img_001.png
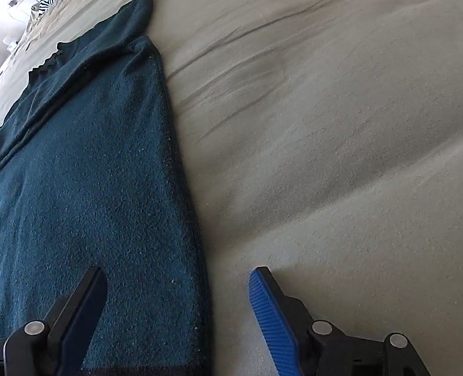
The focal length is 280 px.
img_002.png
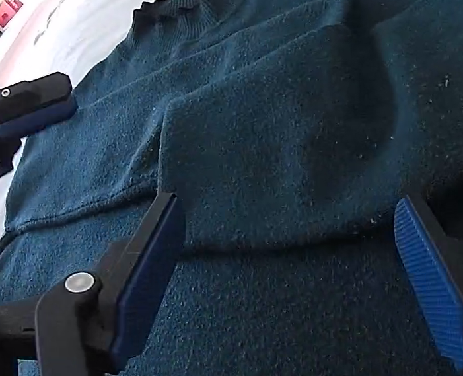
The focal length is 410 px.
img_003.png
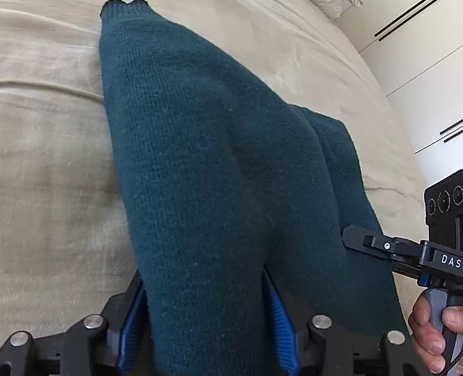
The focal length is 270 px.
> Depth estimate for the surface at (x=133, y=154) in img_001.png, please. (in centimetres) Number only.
22.2
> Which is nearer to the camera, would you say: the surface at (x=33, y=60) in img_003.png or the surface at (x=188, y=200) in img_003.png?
surface at (x=188, y=200) in img_003.png
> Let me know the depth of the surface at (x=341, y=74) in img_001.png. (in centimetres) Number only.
17.1
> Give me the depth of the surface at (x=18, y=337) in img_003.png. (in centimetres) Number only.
4.9
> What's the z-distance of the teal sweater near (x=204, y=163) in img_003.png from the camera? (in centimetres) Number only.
9.3
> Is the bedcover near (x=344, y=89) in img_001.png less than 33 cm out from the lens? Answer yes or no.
Yes
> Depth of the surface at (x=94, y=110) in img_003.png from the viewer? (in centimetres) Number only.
12.9
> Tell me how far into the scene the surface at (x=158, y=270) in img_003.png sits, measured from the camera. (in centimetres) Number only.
7.8
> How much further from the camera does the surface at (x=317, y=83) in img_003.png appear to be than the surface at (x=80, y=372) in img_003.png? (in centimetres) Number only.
35.9
